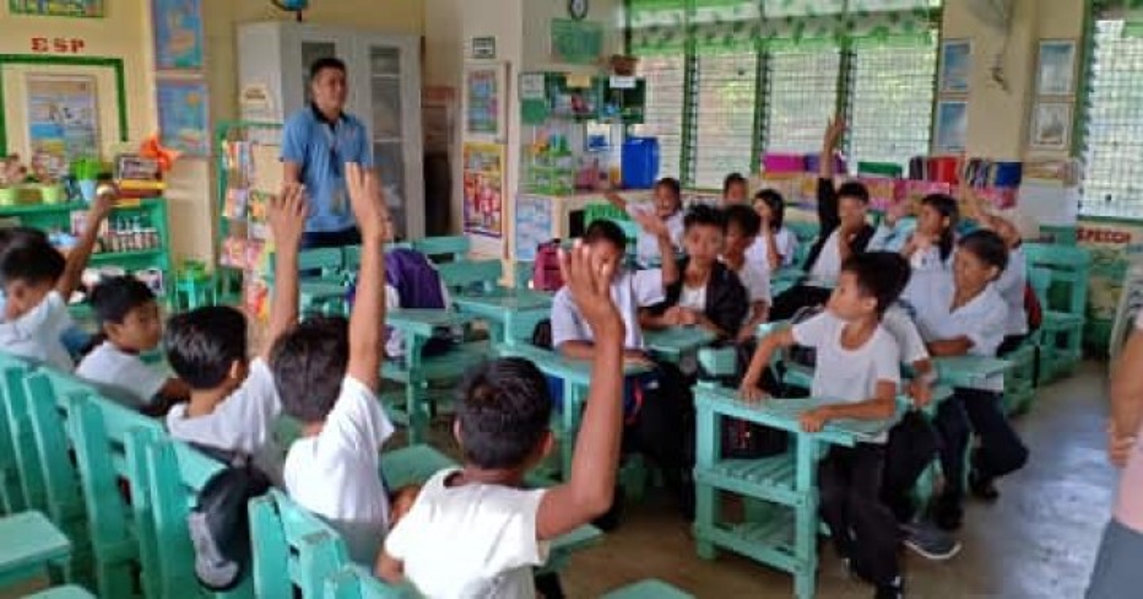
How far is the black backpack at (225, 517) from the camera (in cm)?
176.0
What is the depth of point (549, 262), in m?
4.984
